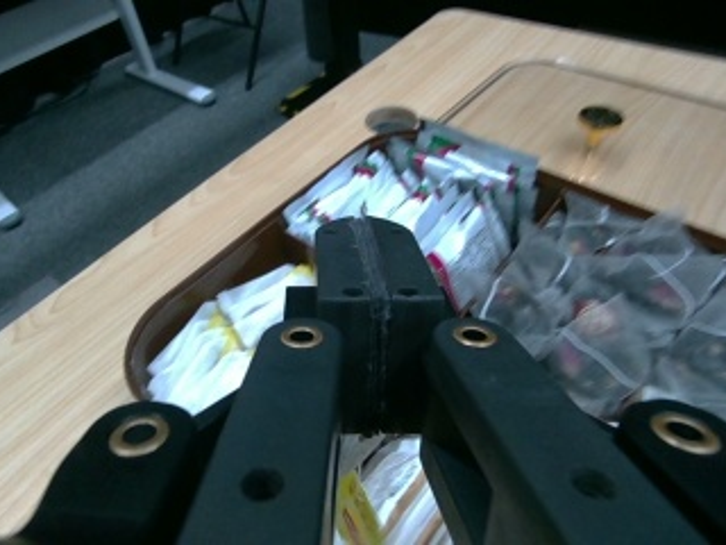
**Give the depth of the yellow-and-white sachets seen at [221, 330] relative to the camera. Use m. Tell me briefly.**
Estimated at 0.277 m.

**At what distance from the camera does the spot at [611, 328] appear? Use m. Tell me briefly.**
Somewhere near 0.228 m.

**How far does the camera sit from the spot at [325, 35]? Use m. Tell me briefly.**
1.468 m from the camera.

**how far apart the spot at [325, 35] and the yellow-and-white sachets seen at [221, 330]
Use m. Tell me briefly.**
~1.405 m

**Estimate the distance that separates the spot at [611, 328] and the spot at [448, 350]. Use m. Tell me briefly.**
approx 0.180 m

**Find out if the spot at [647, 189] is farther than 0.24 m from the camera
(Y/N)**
Y

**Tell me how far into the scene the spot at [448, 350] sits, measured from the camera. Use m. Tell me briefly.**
Looks like 0.077 m.

